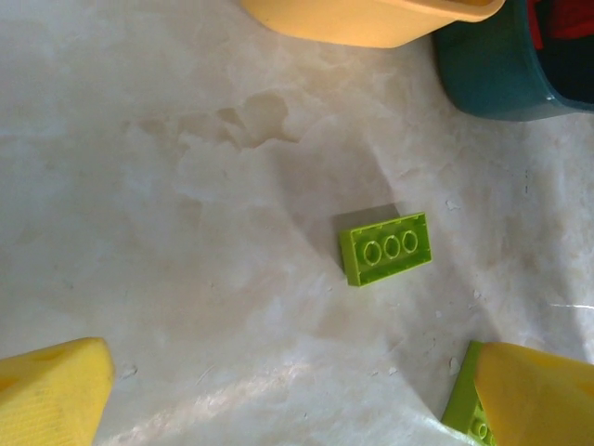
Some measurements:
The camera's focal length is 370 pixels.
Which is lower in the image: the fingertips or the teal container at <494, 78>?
the fingertips

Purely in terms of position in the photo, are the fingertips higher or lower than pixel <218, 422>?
higher

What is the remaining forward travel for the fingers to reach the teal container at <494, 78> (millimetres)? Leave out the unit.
180

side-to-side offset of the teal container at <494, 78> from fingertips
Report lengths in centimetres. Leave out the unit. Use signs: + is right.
+12.7

